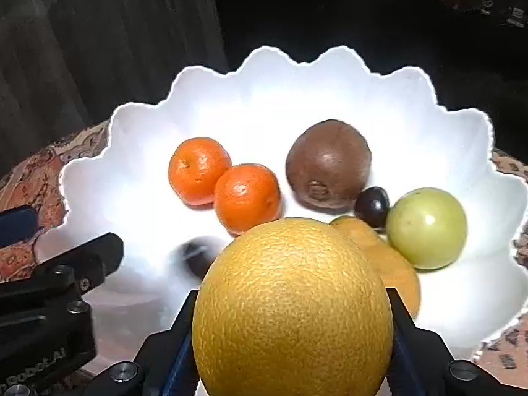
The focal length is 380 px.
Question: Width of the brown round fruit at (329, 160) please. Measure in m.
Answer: ~0.053 m.

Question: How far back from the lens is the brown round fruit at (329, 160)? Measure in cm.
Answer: ~23.3 cm.

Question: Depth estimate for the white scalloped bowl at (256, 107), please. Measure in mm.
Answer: ~300 mm.

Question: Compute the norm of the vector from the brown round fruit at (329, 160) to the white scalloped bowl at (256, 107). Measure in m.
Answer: ~0.097 m.

